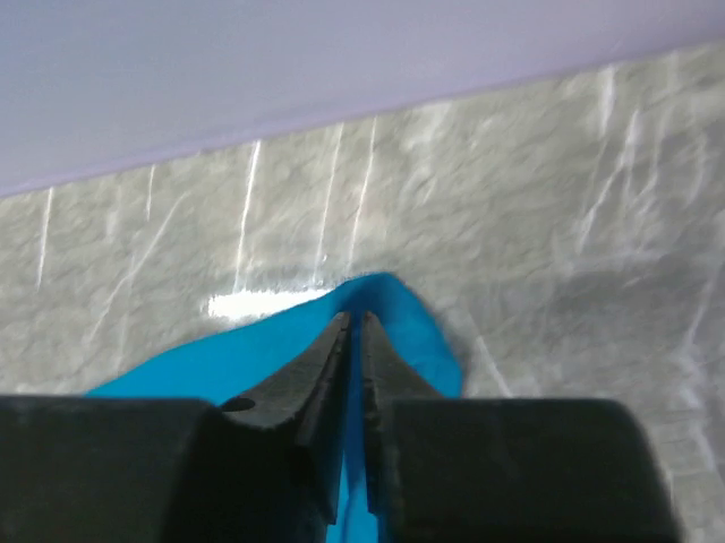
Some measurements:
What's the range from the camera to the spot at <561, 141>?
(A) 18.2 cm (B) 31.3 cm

(A) 18.2 cm

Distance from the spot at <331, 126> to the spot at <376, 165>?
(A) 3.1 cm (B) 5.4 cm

(A) 3.1 cm

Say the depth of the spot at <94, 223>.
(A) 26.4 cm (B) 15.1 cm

(A) 26.4 cm

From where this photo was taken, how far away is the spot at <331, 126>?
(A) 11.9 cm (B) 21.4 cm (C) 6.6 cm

(B) 21.4 cm

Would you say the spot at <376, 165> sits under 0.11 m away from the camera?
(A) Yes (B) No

(B) No

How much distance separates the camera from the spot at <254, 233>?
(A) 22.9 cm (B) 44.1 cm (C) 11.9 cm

(A) 22.9 cm

